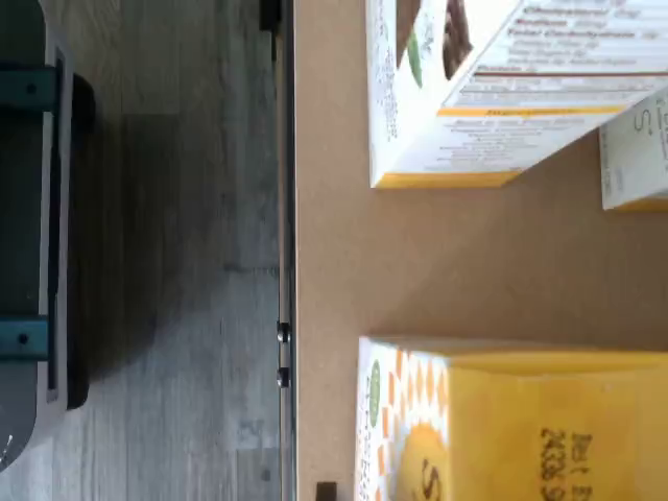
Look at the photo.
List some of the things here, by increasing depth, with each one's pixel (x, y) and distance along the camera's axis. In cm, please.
yellow box: [479, 423], 10.8 cm
white and yellow box: [462, 93], 14.1 cm
white and yellow box: [634, 146], 23.2 cm

